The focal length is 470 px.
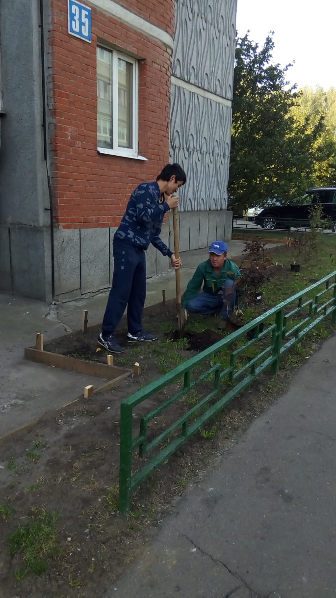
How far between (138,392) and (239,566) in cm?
91

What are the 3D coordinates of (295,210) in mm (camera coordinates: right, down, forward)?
(5438, -3754, 19816)

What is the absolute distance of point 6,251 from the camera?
592 centimetres

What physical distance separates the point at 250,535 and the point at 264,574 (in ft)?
0.78

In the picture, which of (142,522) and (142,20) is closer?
(142,522)

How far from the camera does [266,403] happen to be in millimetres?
3829

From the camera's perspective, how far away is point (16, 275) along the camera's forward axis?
592cm

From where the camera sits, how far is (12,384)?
3.71 metres

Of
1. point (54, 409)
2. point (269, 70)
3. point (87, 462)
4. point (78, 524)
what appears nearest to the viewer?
point (78, 524)

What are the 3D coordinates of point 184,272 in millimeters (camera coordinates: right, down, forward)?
(304, -487, 8473)

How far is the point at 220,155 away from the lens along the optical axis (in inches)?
452

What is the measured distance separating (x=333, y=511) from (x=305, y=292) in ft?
8.47

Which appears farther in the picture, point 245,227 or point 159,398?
point 245,227

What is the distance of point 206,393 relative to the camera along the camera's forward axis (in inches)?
148

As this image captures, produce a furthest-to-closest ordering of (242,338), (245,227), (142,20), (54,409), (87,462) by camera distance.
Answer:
(245,227) → (142,20) → (242,338) → (54,409) → (87,462)

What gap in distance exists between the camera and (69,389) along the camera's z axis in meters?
3.68

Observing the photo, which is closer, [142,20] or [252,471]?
[252,471]

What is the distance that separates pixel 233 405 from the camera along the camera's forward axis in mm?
3693

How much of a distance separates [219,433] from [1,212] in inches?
164

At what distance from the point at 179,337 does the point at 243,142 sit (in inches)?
448

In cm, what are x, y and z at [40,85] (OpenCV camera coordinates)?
(-148, -249, 542)

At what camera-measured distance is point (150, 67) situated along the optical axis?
7.15 meters

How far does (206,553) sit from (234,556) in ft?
0.42
